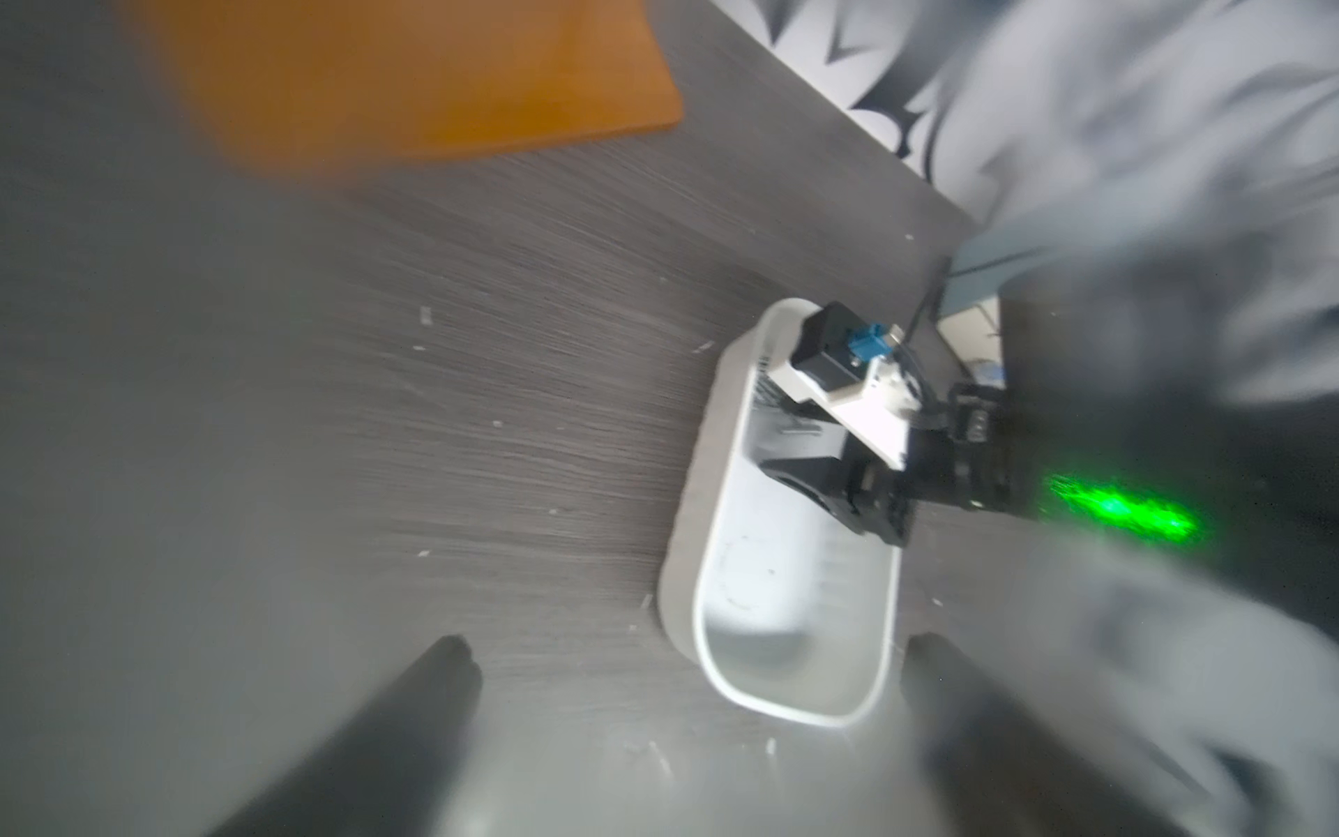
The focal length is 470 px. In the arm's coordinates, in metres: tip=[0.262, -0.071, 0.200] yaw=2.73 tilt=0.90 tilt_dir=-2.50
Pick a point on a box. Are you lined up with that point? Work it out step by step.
Box: at (790, 713)
Going straight down, the gripper lands at: (487, 600)
Error right in the picture ≈ 0.162 m
Error up in the picture ≈ -0.060 m
Picture right, in the arm's axes = (cos(yaw), sin(yaw)) = (cos(2.73), sin(2.73)) = (-0.916, 0.400)
Picture up, in the arm's axes = (-sin(yaw), cos(yaw)) = (-0.400, -0.916)
Move = error right × picture right + error up × picture up = 0.162 × (-0.916, 0.400) + (-0.060) × (-0.400, -0.916) = (-0.124, 0.120) m
Goal = tip + move = (0.262, -0.071) + (-0.124, 0.120) = (0.138, 0.049) m
Length of the move = √((-0.124)² + 0.120²) = 0.173 m
Lined up (within 0.02 m)? 0.173 ≥ 0.02, so no
